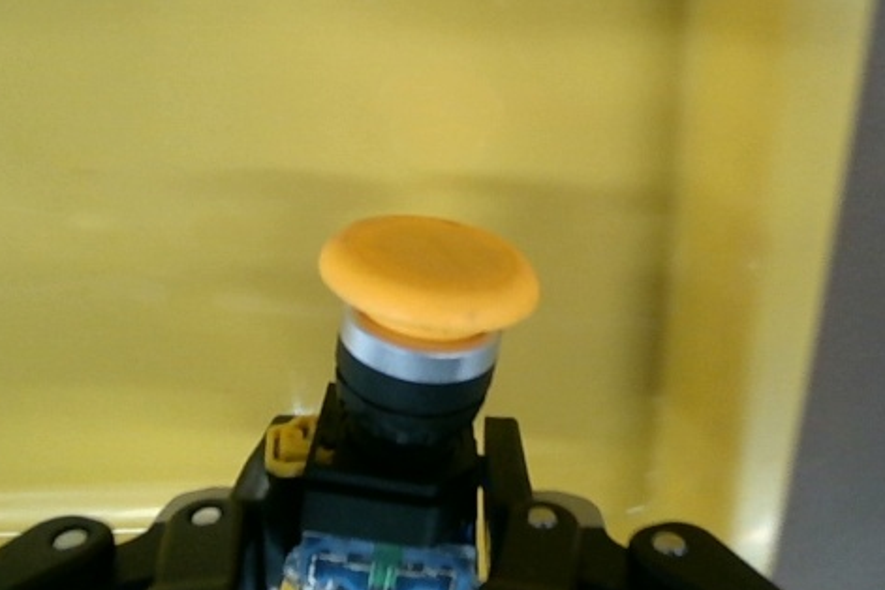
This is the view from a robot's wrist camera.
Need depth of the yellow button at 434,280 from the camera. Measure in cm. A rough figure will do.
I'd estimate 12 cm.
